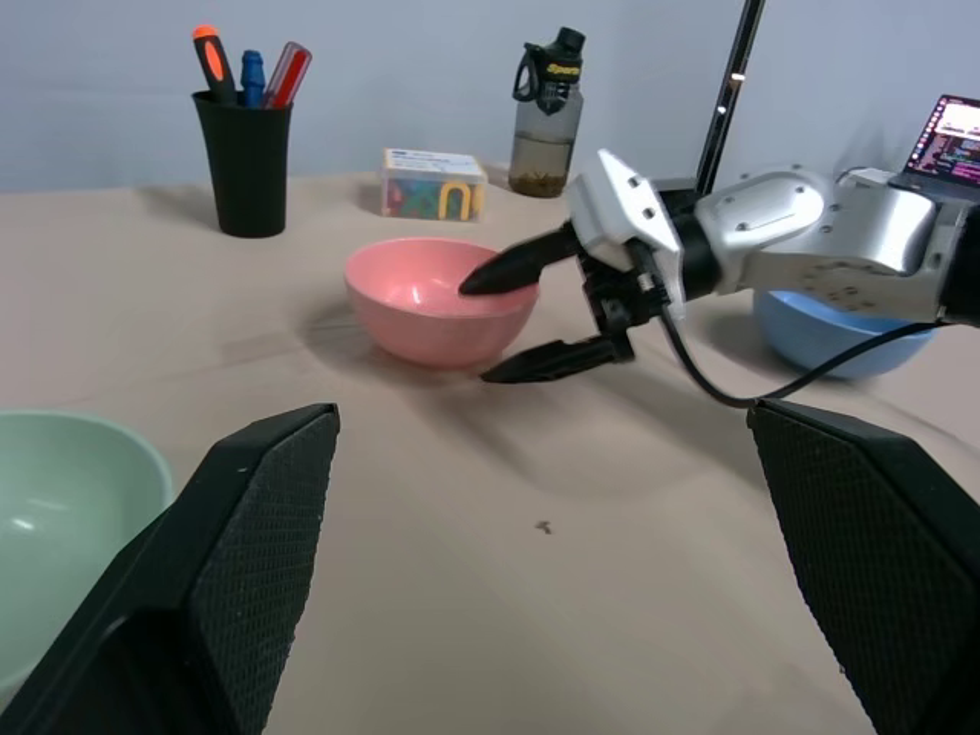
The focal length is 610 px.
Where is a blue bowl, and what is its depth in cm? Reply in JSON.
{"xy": [804, 329], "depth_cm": 42.5}
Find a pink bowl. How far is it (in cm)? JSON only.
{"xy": [403, 282], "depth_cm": 43.6}
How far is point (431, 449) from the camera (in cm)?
33.3
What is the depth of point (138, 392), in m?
0.352
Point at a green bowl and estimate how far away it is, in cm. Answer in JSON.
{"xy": [83, 483], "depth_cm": 25.3}
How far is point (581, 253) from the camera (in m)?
0.327
